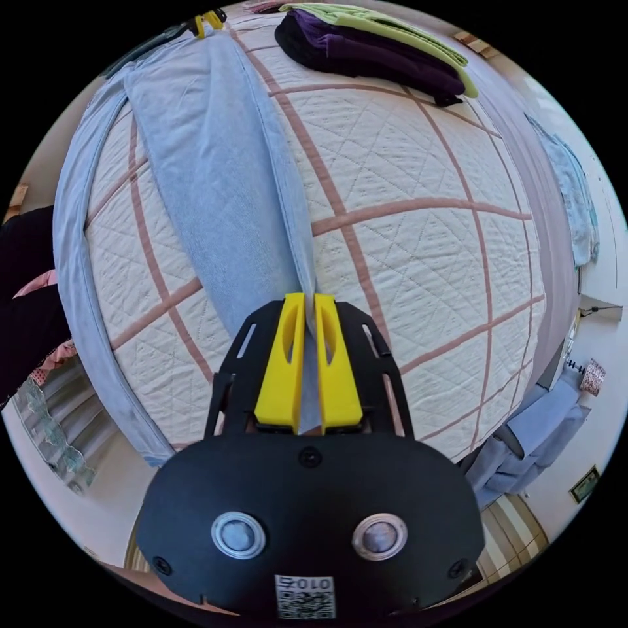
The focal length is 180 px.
Measured from the camera, the farther of the point at (439, 406) and the point at (270, 232) is the point at (439, 406).
Relative to the camera, the point at (390, 338) sits at a depth of 20.1 cm.
Comparing how far the point at (468, 290) and the point at (239, 250) are from the camera, the farther is the point at (468, 290).
The estimated depth of the point at (246, 402) from the camera is 6.4 cm.
